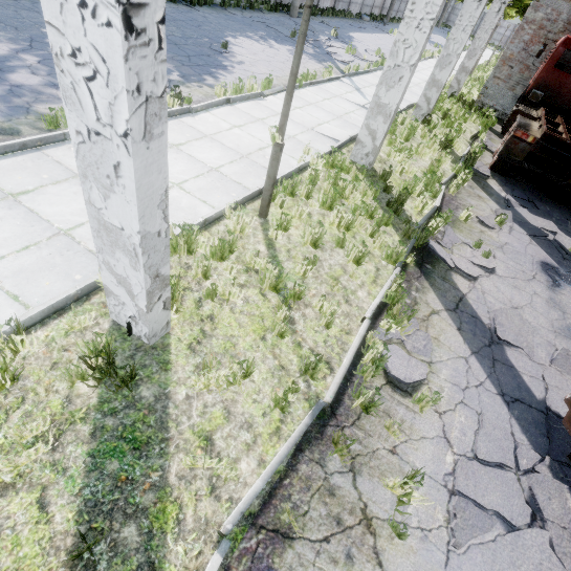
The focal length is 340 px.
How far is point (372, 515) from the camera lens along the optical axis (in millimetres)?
3032

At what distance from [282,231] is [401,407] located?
334 cm

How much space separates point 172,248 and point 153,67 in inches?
112

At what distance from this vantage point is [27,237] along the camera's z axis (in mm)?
4444

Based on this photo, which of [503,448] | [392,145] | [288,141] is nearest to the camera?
[503,448]

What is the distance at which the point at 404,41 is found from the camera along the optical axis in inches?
268

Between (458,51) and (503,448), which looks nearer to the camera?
(503,448)

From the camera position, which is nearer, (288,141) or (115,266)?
(115,266)

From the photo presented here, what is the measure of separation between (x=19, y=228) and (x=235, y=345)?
10.4 ft

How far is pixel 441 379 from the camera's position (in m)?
4.33

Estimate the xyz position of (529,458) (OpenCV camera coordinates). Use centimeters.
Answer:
(291, 206, 376)

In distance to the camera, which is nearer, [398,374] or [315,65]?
[398,374]

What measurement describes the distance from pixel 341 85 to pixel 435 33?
44.6 metres

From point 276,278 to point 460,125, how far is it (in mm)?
11331

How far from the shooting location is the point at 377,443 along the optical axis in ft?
11.6

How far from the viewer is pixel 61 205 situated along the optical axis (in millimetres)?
4981

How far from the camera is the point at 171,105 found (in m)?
8.11

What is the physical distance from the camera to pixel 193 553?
8.53 feet

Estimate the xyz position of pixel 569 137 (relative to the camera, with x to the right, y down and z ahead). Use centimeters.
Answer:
(866, -448, 983)

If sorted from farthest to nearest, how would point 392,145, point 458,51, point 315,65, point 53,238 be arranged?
1. point 315,65
2. point 458,51
3. point 392,145
4. point 53,238

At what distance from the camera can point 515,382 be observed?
4596 mm

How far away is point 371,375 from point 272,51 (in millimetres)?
15161

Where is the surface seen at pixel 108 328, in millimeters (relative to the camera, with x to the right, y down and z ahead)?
(-1933, 480, 3801)
